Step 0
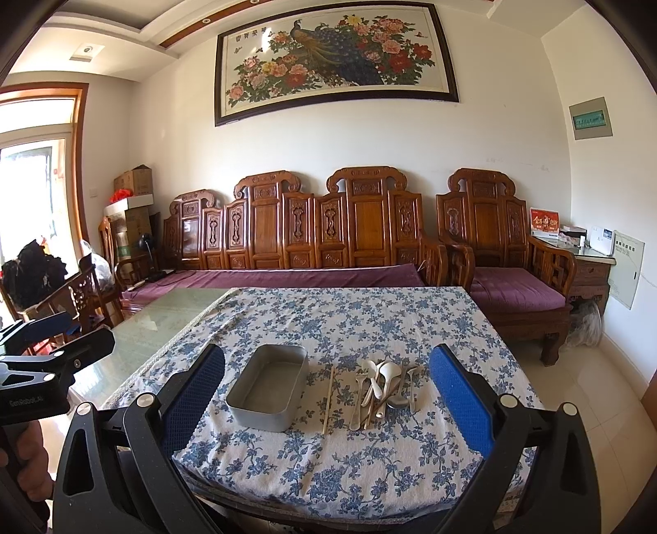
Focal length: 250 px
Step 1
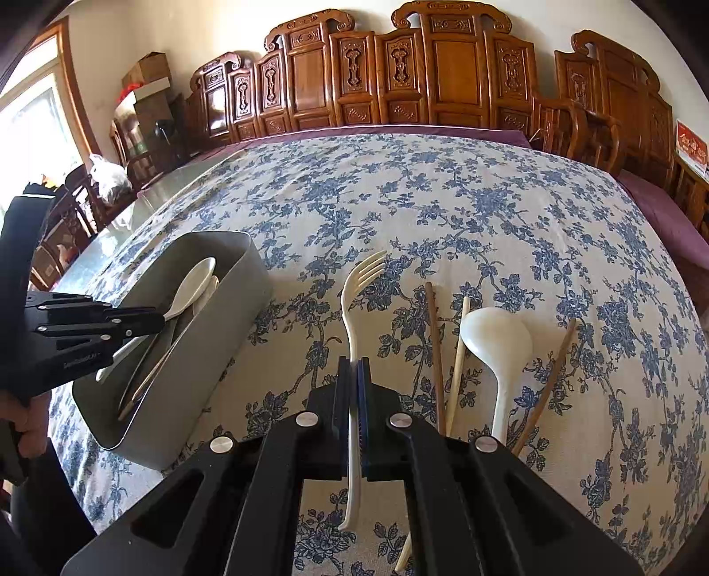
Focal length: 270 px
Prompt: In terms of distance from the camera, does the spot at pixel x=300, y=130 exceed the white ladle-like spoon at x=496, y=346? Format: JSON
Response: {"estimate": true}

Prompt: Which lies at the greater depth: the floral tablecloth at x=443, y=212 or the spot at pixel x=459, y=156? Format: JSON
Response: {"estimate": "spot at pixel x=459, y=156"}

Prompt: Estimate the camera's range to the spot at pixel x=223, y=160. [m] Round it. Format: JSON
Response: {"estimate_m": 0.6}

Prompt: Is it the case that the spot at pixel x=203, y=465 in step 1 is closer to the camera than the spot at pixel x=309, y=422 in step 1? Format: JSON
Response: {"estimate": true}

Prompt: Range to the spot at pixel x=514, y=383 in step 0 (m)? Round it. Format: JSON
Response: {"estimate_m": 0.4}

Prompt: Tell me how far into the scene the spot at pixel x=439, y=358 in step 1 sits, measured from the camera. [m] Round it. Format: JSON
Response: {"estimate_m": 0.2}

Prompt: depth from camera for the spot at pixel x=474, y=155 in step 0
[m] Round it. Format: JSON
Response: {"estimate_m": 1.4}

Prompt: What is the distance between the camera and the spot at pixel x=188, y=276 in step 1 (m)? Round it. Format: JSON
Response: {"estimate_m": 0.2}

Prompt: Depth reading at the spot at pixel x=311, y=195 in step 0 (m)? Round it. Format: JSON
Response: {"estimate_m": 1.6}

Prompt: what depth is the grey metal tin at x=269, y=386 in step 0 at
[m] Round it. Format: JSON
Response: {"estimate_m": 0.5}

